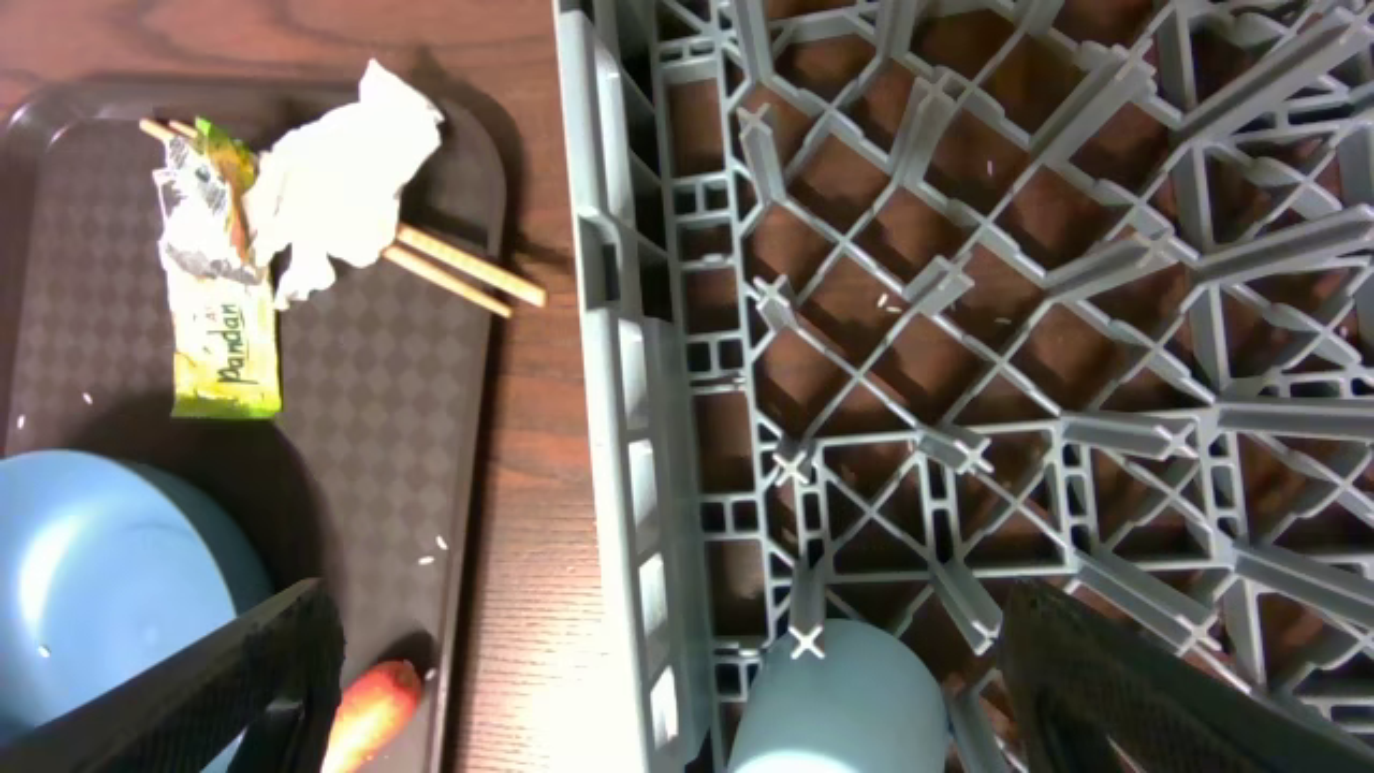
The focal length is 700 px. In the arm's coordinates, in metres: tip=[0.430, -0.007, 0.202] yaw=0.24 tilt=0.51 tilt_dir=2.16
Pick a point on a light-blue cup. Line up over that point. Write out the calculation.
Light-blue cup: pixel (838, 698)
Spot straight below the gripper: (773, 491)
Gap right in the image ≈ 0.024 m
Gap up in the image ≈ -0.057 m
Image right, in the arm's axes = (cos(yaw), sin(yaw)) = (cos(0.24), sin(0.24)) = (0.971, 0.238)
Image up, in the arm's axes = (-sin(yaw), cos(yaw)) = (-0.238, 0.971)
Move = gap right × image right + gap up × image up = 0.024 × (0.971, 0.238) + (-0.057) × (-0.238, 0.971) = (0.037, -0.050) m
Target = tip + move = (0.430, -0.007) + (0.037, -0.050) = (0.467, -0.057) m
Length of the move = √(0.037² + (-0.050)²) = 0.062 m
Lined up to begin with (within 0.02 m)? 0.062 ≥ 0.02, so no
